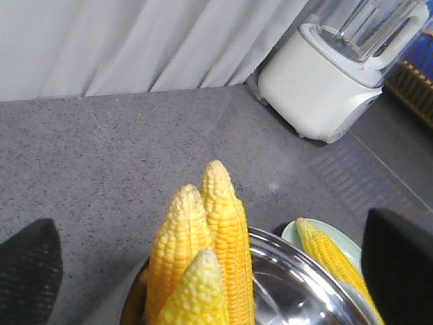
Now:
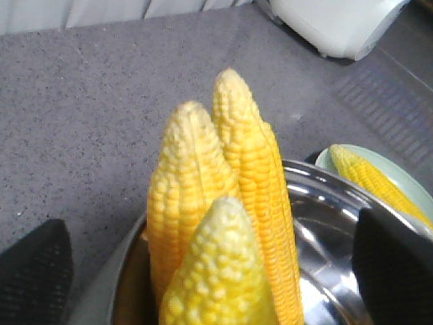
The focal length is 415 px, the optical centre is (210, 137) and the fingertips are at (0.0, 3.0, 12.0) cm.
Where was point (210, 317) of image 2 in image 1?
[189, 324]
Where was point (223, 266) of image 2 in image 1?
[200, 292]
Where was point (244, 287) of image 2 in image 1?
[211, 307]
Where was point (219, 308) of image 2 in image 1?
[195, 319]
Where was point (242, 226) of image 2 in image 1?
[214, 268]
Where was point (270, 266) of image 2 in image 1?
[231, 310]
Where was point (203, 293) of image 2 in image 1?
[186, 308]
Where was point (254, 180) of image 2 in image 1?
[226, 241]
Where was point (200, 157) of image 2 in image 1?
[191, 222]
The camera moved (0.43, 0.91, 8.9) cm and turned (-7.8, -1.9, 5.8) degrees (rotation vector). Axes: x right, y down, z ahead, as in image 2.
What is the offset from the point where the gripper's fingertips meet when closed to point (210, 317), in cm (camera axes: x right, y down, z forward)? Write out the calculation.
In image 1: (189, 324)
Lens distortion: small
With the camera's turn undone = (189, 324) rotated by (7.8, 1.9, -5.8) degrees = (219, 260)
Parallax in y = 260 - 317 = -57 px
Pixels from centre = 260 - 137 = 123 px
Depth = (focal length * move down - pixels from centre * move ahead) / parallax = (415 * 0.91 - 123 * 8.9) / (-57) = (377.65 - 1094.7) / (-57) = -717.05 / (-57) = 12.6 cm
Right of the camera = (x - centre x) * depth / focal length = (210 - 210) * 12.6 / 415 = 0.0 cm
Down from the camera = (y - centre y) * depth / focal length = (317 - 137) * 12.6 / 415 = 5.5 cm
From the fingertips = (right, down, depth) - fingertips = (0.0, 5.5, 12.6) - (0.0, 3.0, 12.0) = (0.0, 2.5, 0.6) cm
Between the fingers? no
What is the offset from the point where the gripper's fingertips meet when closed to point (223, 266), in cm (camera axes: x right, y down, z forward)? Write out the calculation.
In image 1: (200, 292)
Lens distortion: small
With the camera's turn undone = (200, 292) rotated by (7.8, 1.9, -5.8) degrees = (226, 230)
Parallax in y = 230 - 266 = -36 px
Pixels from centre = 230 - 137 = 93 px
Depth = (focal length * move down - pixels from centre * move ahead) / parallax = (415 * 0.91 - 93 * 8.9) / (-36) = (377.65 - 827.7) / (-36) = -450.05 / (-36) = 12.5 cm
Right of the camera = (x - centre x) * depth / focal length = (223 - 210) * 12.5 / 415 = 0.4 cm
Down from the camera = (y - centre y) * depth / focal length = (266 - 137) * 12.5 / 415 = 3.9 cm
From the fingertips = (right, down, depth) - fingertips = (0.4, 3.9, 12.5) - (0.0, 3.0, 12.0) = (0.4, 0.9, 0.5) cm
Between the fingers? yes
